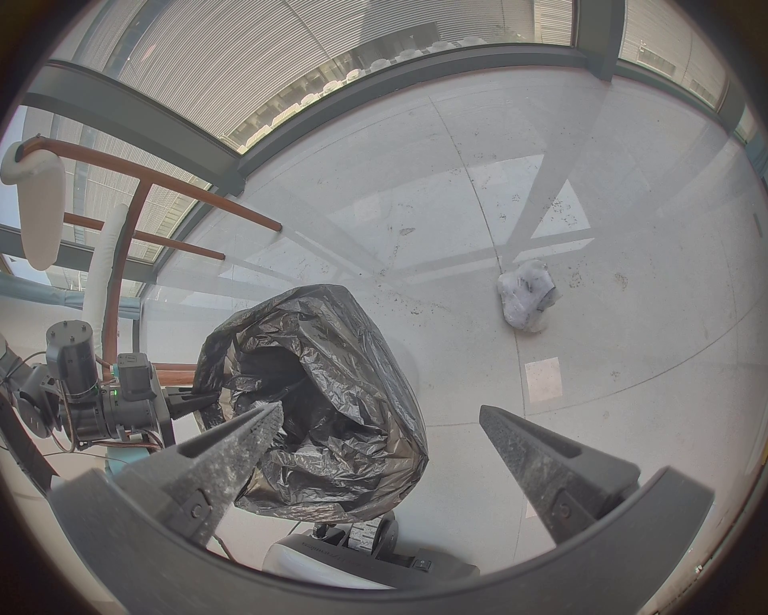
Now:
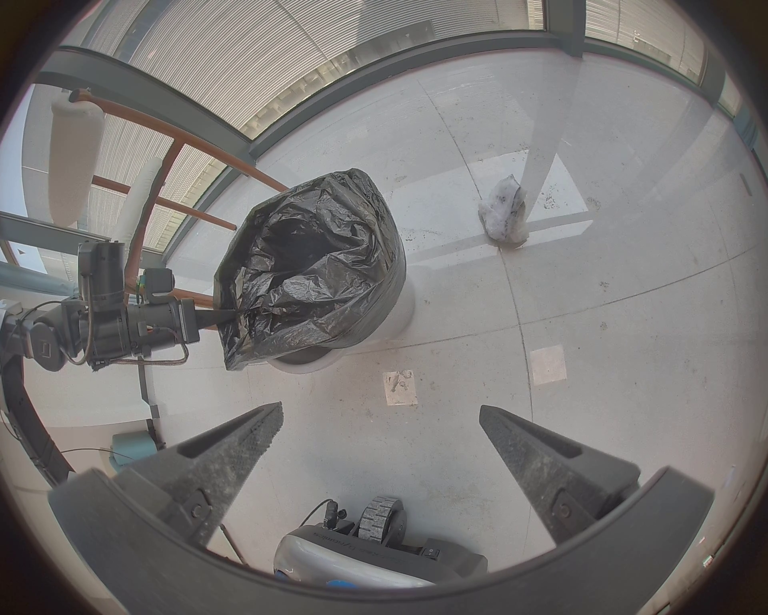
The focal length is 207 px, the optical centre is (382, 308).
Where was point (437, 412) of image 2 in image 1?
[433, 486]
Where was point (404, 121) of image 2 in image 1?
[413, 151]
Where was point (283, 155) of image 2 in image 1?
[274, 176]
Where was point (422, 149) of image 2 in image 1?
[434, 194]
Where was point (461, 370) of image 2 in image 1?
[460, 454]
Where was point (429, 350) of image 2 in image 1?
[429, 433]
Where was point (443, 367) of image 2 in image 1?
[442, 450]
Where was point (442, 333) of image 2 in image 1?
[444, 419]
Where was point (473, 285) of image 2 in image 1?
[482, 374]
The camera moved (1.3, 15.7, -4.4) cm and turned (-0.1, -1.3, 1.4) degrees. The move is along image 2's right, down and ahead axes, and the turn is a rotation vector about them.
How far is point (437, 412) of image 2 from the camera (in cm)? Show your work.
Same point in image 1: (433, 486)
Lens distortion: too large to triangulate
Depth by eye: about 38.5 cm
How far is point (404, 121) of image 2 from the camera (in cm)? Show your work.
Same point in image 1: (413, 151)
Lens distortion: too large to triangulate
Depth by eye: about 47.7 cm
